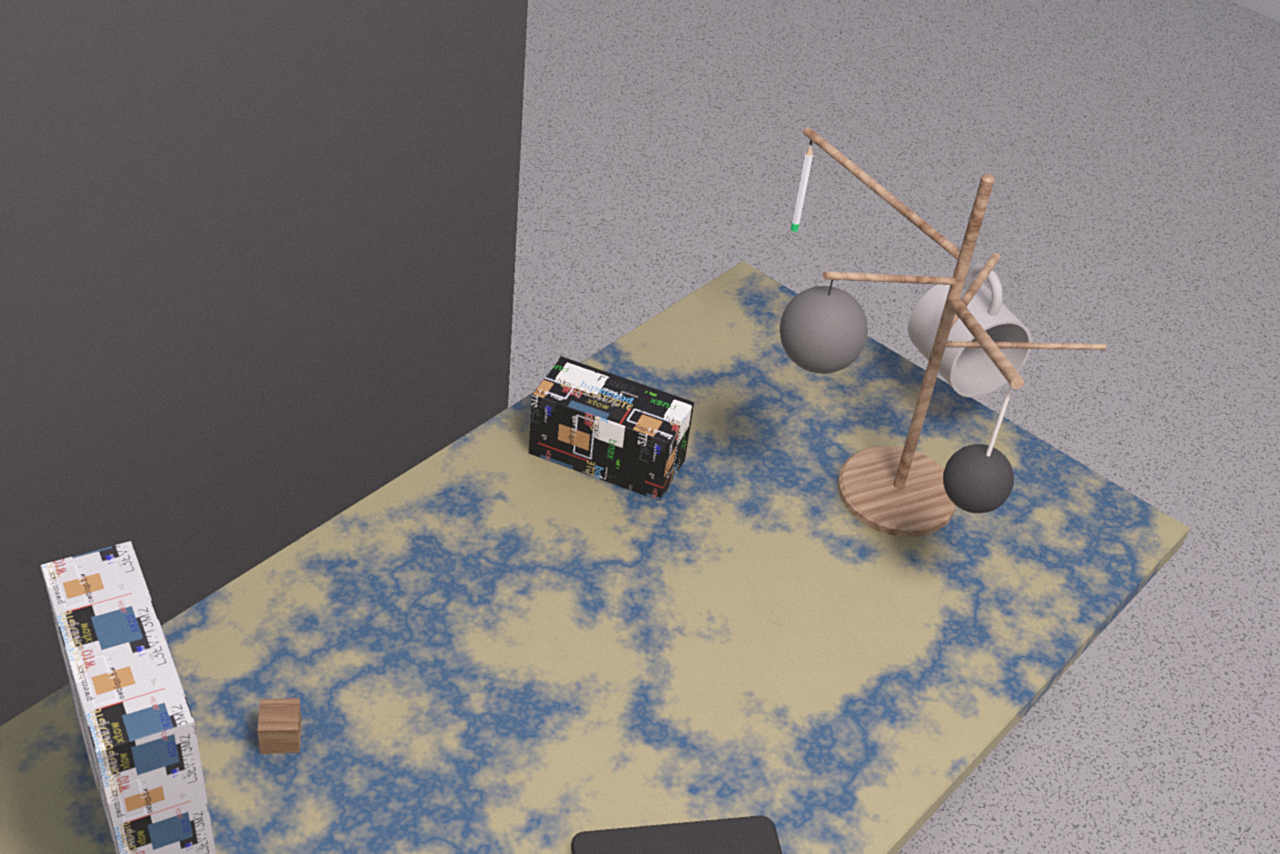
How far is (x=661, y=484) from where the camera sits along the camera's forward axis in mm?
1445

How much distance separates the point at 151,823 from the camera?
3.410 feet

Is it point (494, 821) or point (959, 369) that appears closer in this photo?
point (494, 821)

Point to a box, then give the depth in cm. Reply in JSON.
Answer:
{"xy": [610, 427], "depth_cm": 142.6}

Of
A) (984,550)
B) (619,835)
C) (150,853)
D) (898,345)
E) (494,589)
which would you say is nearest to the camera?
(150,853)

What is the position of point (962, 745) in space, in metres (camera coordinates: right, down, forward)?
(0.265, 0.261, 1.287)

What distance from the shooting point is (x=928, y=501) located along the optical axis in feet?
4.837

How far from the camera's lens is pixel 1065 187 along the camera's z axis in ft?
10.021

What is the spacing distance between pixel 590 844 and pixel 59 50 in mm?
818

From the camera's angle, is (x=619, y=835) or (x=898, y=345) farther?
(x=898, y=345)

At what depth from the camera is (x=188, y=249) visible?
160.8cm

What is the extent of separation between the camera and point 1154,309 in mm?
2787

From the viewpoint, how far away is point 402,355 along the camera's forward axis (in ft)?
6.502

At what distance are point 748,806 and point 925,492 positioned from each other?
1.296 ft

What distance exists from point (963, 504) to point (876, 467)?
24.1 centimetres

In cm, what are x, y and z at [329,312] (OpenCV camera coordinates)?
(-36.2, -13.4, 183.0)

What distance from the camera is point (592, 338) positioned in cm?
258.2

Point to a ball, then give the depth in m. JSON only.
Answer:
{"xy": [978, 479], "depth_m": 1.250}

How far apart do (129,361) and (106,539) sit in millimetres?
233
